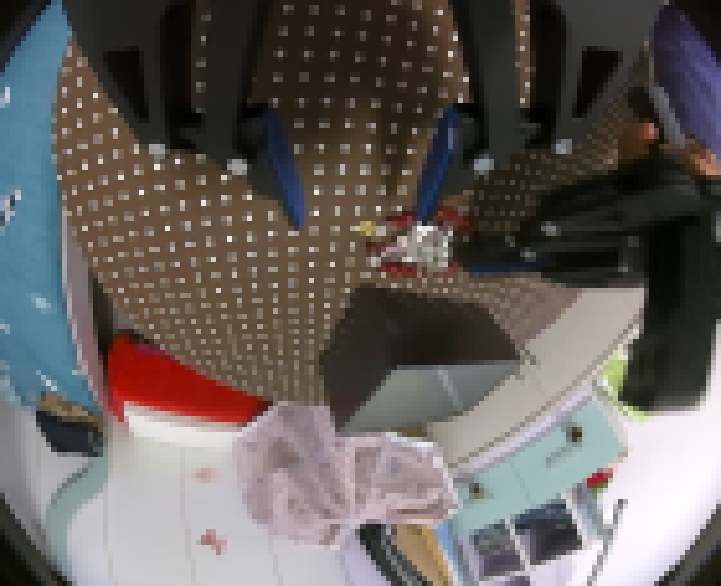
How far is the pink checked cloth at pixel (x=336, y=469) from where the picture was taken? 68.5 centimetres
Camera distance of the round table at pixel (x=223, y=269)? 15.4 centimetres
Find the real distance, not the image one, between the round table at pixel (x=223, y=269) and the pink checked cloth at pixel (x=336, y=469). 74.1 centimetres
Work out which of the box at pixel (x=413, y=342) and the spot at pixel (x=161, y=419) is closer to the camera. The box at pixel (x=413, y=342)
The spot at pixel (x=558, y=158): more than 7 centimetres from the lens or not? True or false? True
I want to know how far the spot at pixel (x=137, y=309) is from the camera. 15.0 centimetres
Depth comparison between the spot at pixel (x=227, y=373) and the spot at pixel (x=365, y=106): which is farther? The spot at pixel (x=227, y=373)
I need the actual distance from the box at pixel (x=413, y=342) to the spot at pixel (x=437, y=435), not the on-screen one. 100.6 centimetres
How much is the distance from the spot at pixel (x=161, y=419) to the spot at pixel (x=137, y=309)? 105.7 centimetres
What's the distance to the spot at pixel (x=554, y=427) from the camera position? 70.9 centimetres
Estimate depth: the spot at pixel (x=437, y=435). 97.3 centimetres
